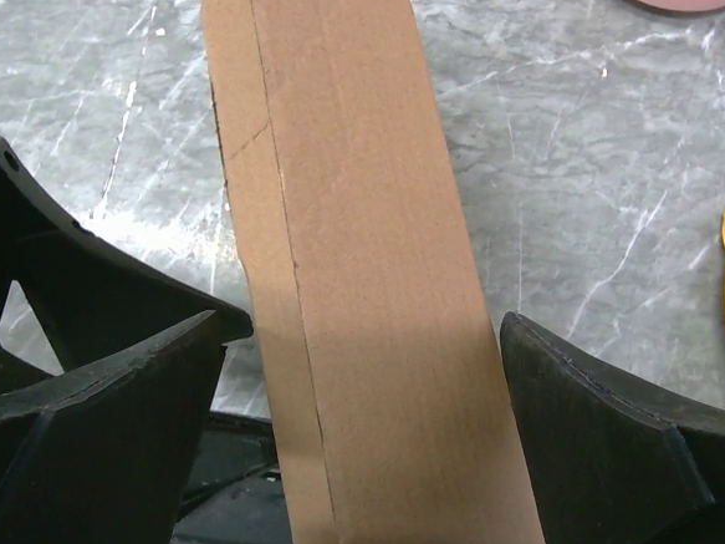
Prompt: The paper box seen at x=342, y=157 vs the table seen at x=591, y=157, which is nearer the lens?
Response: The paper box

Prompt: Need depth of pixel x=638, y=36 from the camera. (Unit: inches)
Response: ~14 inches

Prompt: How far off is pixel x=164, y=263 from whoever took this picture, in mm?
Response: ~327 millimetres

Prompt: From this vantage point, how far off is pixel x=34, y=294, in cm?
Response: ~19 centimetres

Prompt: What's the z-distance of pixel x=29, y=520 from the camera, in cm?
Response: ~7 centimetres

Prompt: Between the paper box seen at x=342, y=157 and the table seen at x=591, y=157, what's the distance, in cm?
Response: ~27 centimetres

